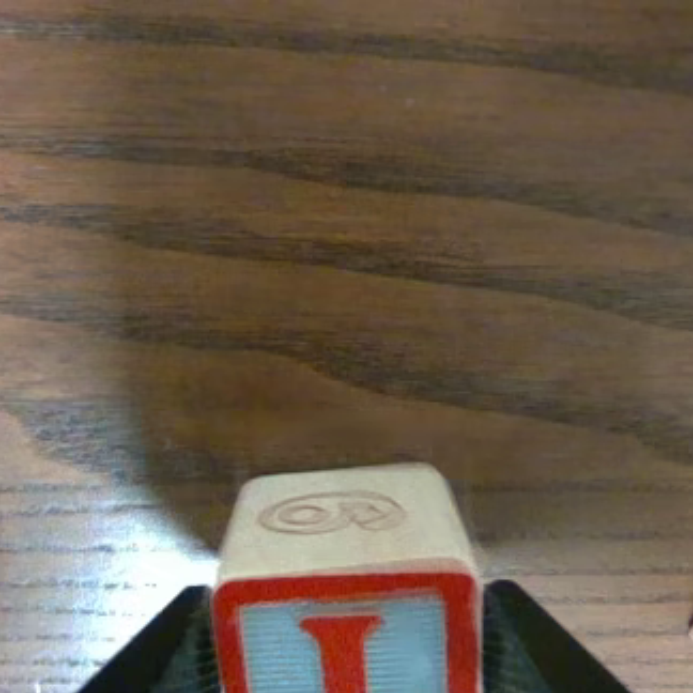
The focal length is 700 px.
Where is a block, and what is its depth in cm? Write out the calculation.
Position in the image: (349, 584)
Edge pixels: (215, 620), (478, 616)
Size in the image = sqrt((478 - 215)^2 + (620 - 616)^2) = 263 px
Physical size: about 2.9 cm
Distance = focal length * physical size / size in the image = 700 * 2.9 / 263 = 7.7 cm
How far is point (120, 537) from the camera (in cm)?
10.7
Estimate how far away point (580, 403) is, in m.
0.104
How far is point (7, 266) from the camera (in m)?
0.098
